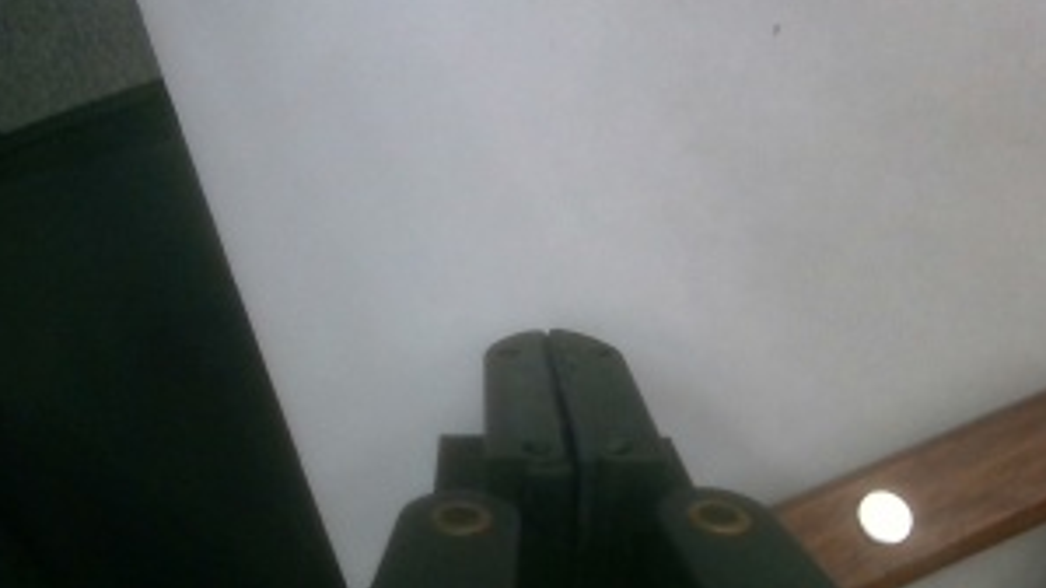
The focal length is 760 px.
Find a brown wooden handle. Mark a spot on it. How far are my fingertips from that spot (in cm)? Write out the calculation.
Where the fingertips would meet: pixel (538, 384), depth ≈ 11.2 cm
Brown wooden handle: pixel (1005, 470), depth ≈ 9.1 cm
Forward = object depth - fingertip depth = 9.1 - 11.2 = -2.1 cm
Right of the fingertips ≈ 5.5 cm
Down from the fingertips ≈ 0.9 cm
Straight-line distance = sqrt(forward^2 + right^2 + down^2) = sqrt((-2.1)^2 + 5.5^2 + 0.9^2) = 6.0 cm
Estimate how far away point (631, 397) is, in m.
0.084
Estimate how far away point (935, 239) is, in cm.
11.3
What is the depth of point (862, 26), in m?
0.125
